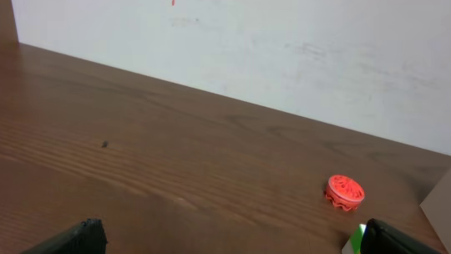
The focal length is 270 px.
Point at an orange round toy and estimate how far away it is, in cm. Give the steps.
Position in the image: (345, 192)
Endpoints: (326, 186), (362, 199)
Apparent size = sqrt((362 - 326)**2 + (199 - 186)**2) = 38 px
Physical size ~ 5.0 cm
Distance = focal length * physical size / apparent size = 270 * 5.0 / 38 = 35.5 cm
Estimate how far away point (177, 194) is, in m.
0.34
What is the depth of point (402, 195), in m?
0.44
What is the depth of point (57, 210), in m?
0.28
